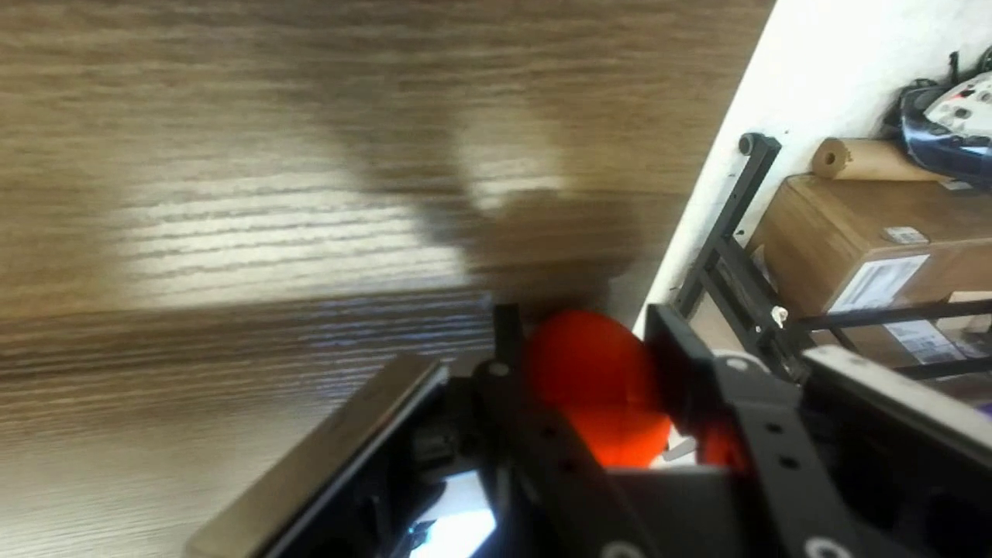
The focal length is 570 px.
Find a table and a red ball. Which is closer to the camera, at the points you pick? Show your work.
Table: at (194, 116), depth: about 11.0 cm
Red ball: at (589, 365), depth: about 15.2 cm
Compare the depths: 11.0 < 15.2
Closer to the camera: table
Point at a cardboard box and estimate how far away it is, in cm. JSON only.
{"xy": [829, 233], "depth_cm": 96.9}
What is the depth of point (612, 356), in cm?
15.4
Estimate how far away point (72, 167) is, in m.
0.11
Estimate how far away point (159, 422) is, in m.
0.18
